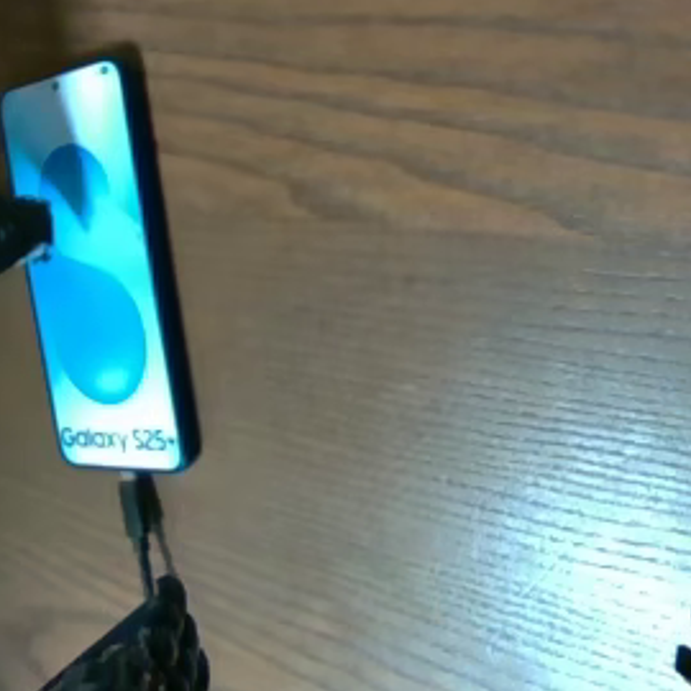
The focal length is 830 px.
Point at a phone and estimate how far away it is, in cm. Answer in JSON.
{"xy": [80, 142], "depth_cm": 31.2}
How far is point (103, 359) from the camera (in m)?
0.327
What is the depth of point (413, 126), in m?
0.256
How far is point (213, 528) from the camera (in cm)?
32.7
